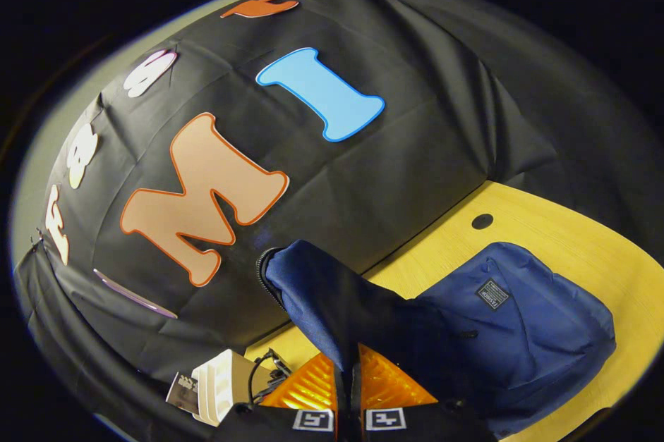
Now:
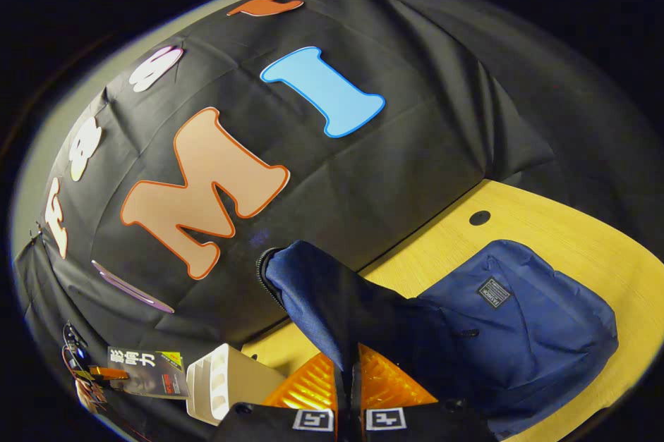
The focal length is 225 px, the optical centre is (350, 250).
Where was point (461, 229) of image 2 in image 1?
[462, 232]
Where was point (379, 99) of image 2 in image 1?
[379, 101]
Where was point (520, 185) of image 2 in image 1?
[522, 186]
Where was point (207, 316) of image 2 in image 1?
[209, 321]
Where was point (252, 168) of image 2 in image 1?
[251, 175]
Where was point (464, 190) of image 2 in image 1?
[466, 193]
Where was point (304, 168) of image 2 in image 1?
[303, 174]
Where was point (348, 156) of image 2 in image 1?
[348, 160]
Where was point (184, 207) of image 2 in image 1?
[183, 215]
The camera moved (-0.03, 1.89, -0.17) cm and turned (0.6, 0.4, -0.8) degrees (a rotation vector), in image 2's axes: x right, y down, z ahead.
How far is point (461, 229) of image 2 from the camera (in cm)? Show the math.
In image 1: (462, 232)
Lens distortion: too large to triangulate
Depth ≈ 50.4 cm
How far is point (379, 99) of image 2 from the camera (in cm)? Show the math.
In image 1: (379, 101)
Lens distortion: too large to triangulate
Depth ≈ 40.1 cm
